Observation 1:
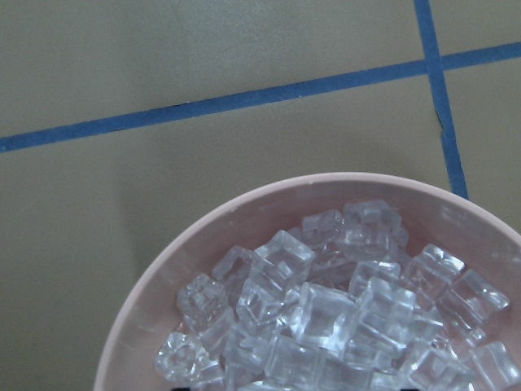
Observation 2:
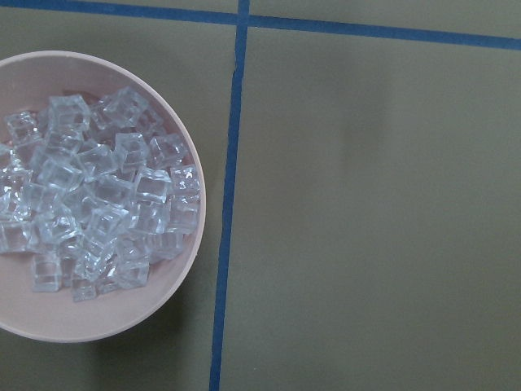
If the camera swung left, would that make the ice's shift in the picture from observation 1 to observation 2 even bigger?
No
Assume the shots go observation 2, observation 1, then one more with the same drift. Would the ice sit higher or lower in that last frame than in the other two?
Lower
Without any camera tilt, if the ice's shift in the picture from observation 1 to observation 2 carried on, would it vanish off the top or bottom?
Top
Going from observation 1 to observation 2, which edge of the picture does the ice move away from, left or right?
Right
